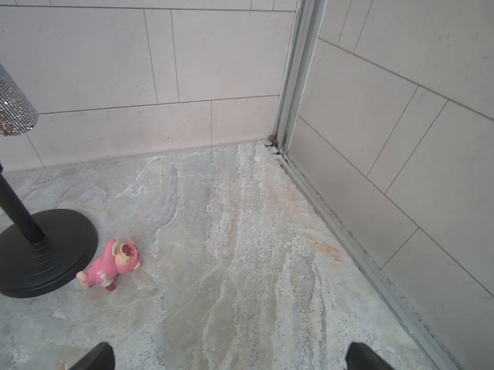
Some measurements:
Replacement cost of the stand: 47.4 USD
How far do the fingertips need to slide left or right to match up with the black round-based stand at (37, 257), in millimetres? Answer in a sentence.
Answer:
The side-to-side move that centers the gripper on the black round-based stand at (37, 257) is 213 millimetres to the left.
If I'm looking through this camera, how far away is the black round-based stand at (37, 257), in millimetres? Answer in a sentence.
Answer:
The camera sees the black round-based stand at (37, 257) at a depth of 268 millimetres.
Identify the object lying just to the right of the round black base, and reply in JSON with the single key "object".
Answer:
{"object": "small pink toy figure"}
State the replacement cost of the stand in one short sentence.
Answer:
The stand's replacement cost is 47.4 USD.
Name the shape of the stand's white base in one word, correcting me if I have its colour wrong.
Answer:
Black
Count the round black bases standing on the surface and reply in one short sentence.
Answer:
There is one round black base on the surface.
